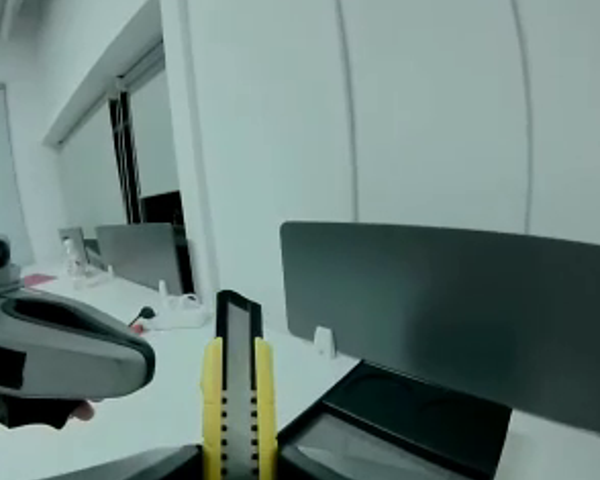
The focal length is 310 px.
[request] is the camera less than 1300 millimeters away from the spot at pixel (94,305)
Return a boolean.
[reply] true
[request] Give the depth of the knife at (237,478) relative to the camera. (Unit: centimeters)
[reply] about 9.2 centimeters
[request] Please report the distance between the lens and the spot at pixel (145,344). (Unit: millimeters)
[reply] about 137 millimeters
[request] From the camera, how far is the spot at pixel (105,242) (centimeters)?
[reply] about 127.4 centimeters
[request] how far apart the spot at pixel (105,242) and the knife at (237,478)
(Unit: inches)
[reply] about 58.4 inches
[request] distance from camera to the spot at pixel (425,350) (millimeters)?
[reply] about 453 millimeters
